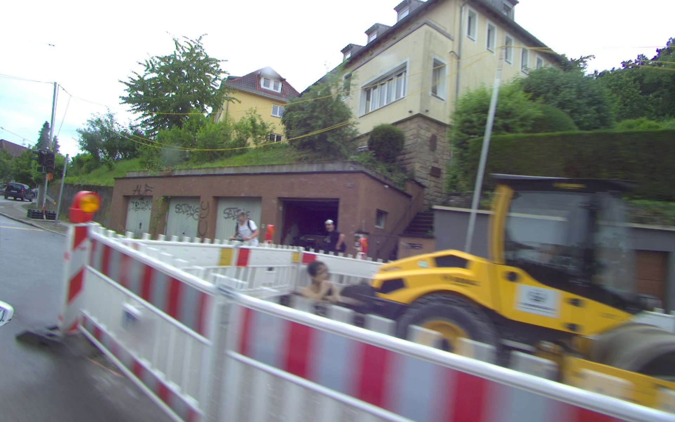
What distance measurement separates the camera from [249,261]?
5.78 meters

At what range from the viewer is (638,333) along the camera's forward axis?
4.08 metres

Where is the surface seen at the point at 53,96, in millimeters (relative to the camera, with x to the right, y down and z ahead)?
(-12809, -5368, 15577)

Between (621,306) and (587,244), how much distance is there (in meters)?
0.70

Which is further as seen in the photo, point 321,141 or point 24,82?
point 24,82

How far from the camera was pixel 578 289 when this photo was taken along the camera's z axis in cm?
389

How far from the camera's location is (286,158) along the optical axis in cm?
1321

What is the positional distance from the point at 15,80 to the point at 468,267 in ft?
63.9

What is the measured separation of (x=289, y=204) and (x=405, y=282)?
25.4 feet

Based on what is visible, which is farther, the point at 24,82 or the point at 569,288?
the point at 24,82

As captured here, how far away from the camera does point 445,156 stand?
15.8 metres

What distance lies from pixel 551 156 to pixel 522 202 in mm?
3884

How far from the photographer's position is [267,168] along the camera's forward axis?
1209 centimetres

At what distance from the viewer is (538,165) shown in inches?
325

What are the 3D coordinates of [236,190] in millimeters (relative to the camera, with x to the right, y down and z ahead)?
(-3541, -1010, 12011)

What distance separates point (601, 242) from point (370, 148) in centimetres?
1156

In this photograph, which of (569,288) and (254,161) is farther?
(254,161)

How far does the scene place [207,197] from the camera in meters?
12.6

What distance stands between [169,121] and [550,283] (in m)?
28.3

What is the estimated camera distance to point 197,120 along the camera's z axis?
59.9 feet

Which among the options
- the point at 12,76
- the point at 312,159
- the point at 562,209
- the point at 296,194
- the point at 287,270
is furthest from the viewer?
the point at 12,76

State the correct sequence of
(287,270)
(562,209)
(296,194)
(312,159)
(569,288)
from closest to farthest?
(569,288)
(562,209)
(287,270)
(296,194)
(312,159)

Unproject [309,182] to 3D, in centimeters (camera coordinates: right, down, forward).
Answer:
(-92, -113, 1065)
